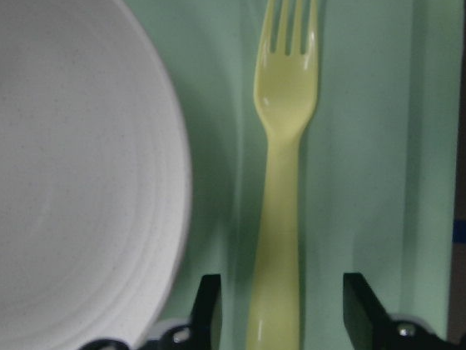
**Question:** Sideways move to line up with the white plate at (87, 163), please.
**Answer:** left: 8cm

